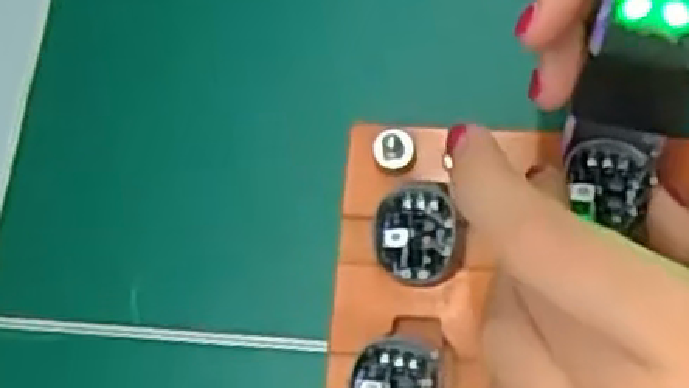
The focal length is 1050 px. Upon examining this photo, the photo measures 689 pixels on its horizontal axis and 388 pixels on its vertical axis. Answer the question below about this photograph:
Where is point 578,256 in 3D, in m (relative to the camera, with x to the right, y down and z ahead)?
(0.046, 0.012, 0.204)

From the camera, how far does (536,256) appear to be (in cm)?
20.6

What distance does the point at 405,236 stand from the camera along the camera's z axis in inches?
12.10

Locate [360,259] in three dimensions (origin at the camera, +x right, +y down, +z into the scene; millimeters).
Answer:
(5, 19, 314)

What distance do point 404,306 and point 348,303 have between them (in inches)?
0.65

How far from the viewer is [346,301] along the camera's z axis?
312 mm

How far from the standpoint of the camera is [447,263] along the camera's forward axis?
0.303m

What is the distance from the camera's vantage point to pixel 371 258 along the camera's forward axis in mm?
313

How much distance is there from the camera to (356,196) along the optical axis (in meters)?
0.319

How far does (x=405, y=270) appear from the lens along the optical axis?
307 millimetres

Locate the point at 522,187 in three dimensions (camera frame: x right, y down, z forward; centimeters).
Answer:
(3.6, -0.1, 20.9)

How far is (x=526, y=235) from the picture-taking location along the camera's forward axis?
20.5cm

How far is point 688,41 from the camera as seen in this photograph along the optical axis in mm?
236
